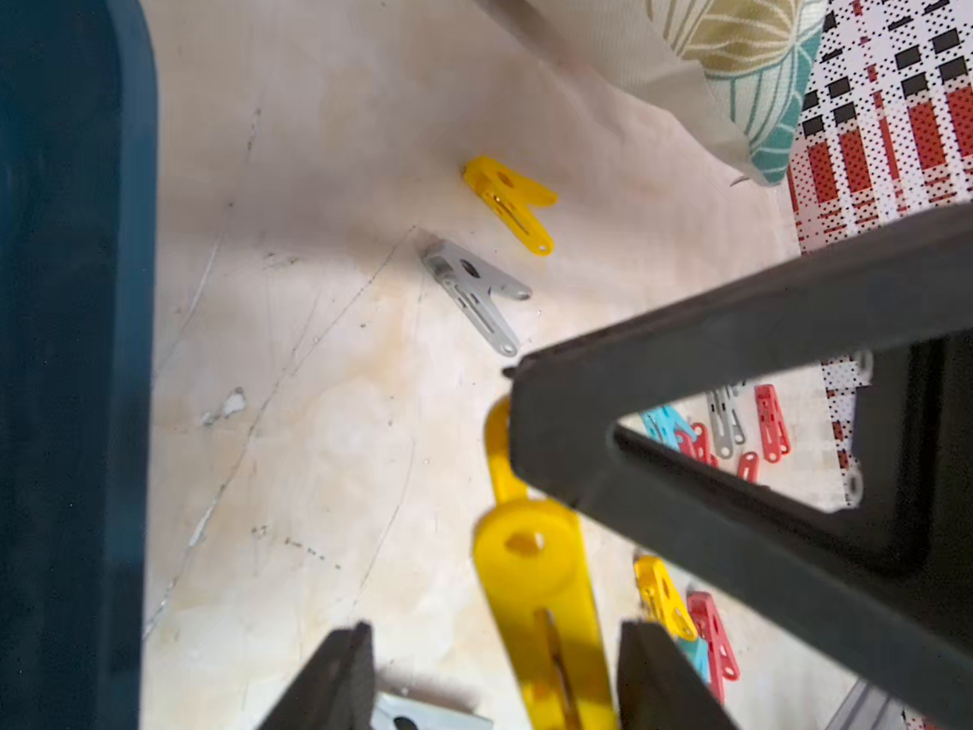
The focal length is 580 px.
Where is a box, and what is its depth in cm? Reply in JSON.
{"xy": [137, 267], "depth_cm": 9.4}
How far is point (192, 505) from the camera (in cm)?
15.3
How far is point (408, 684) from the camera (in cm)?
19.0
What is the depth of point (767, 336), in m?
0.071
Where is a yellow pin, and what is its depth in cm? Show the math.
Pixel: (536, 584)
Opposite edges: (486, 599), (589, 579)
Size in pixels = sqrt((589 - 486)^2 + (599 - 579)^2) = 105 px
Actual size ≈ 1.5 cm
Depth = focal length * actual size / size in pixels = 580 * 1.5 / 105 = 8.3 cm
